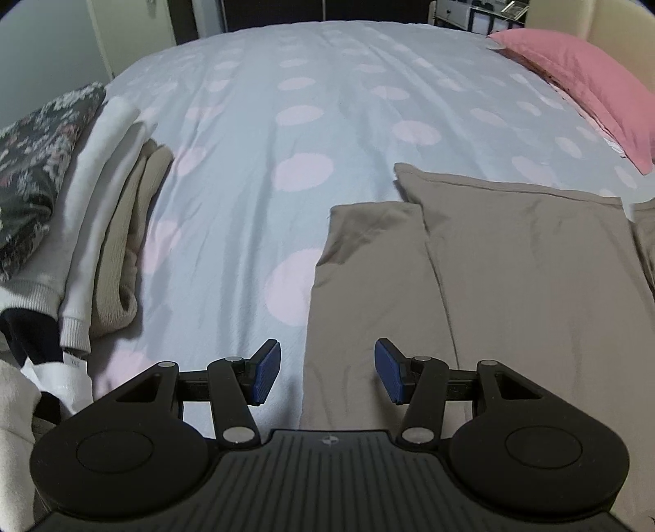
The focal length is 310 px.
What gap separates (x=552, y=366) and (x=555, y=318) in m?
0.05

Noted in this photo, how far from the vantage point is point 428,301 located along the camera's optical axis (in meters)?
0.24

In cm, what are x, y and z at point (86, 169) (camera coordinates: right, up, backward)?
(-22.0, 9.1, -19.7)

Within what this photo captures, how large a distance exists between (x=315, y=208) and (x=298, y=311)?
0.12 m

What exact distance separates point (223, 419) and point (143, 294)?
0.23 metres

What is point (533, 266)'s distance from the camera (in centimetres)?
26.2

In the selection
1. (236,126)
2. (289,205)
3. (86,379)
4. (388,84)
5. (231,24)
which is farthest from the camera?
(231,24)

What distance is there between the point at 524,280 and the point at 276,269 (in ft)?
0.77

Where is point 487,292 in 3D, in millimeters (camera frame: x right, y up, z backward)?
(139, -20, -246)

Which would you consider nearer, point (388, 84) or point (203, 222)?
point (203, 222)

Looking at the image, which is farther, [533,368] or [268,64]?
[268,64]

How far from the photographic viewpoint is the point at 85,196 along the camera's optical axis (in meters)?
0.19

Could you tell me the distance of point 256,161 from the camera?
0.35 metres

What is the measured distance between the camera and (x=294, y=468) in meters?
0.05

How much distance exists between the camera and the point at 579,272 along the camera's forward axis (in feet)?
0.85

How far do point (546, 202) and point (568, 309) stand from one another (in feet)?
0.53

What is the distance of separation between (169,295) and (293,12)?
7.766 ft

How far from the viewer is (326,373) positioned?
8.26 inches

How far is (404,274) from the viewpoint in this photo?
25.7 cm

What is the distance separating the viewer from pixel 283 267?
262 millimetres

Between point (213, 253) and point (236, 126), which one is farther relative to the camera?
point (236, 126)

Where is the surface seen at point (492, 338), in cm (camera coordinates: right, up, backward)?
(13.3, -5.6, -22.1)

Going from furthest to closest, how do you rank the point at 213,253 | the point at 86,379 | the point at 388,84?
the point at 388,84 → the point at 213,253 → the point at 86,379
